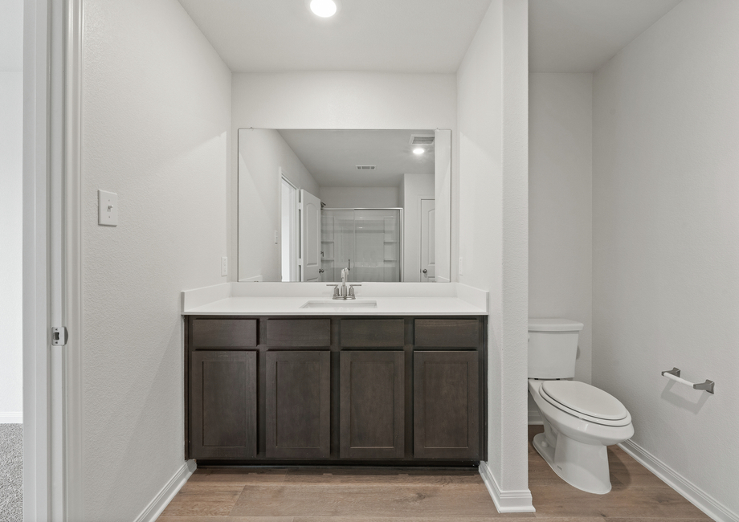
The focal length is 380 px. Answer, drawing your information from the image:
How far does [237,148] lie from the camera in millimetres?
2557

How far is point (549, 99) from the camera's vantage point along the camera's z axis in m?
2.58

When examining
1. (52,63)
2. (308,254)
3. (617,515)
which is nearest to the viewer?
(52,63)

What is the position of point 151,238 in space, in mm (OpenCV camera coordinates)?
(-953, -97, 1642)

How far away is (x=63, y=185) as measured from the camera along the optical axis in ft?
3.93

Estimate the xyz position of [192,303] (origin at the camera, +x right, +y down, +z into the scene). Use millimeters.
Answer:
(-941, 224, 1995)

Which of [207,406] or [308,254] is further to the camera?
[308,254]

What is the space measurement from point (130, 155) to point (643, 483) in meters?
2.86

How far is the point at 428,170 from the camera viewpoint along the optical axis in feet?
8.48

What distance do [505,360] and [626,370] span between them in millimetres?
1066

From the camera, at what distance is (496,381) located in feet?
5.98

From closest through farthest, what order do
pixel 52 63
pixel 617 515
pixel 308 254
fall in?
pixel 52 63, pixel 617 515, pixel 308 254

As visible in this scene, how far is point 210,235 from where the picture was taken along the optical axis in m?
2.26

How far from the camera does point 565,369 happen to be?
93.3 inches

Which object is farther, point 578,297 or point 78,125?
point 578,297

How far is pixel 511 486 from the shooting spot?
174 cm

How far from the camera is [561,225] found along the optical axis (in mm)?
2586

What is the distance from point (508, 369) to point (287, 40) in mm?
2147

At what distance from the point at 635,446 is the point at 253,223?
2.72 m

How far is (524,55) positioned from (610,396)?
1.80m

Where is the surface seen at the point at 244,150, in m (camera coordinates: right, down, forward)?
(-0.85, -0.75, 2.56)

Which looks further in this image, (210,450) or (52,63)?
(210,450)

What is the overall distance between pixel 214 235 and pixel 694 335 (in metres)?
2.62
